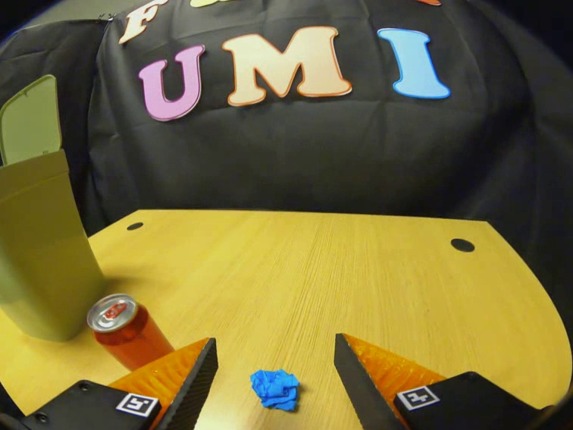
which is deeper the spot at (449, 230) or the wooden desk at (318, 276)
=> The spot at (449, 230)
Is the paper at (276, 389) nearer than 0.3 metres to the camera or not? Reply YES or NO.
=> YES
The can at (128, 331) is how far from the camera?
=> Roughly 0.136 metres
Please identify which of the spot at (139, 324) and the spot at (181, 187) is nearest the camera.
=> The spot at (139, 324)
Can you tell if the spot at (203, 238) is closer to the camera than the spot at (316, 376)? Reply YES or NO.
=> NO
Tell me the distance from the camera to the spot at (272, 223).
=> Roughly 0.553 metres
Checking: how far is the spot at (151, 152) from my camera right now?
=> Roughly 0.765 metres
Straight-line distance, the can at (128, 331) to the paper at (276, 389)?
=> Roughly 0.130 metres
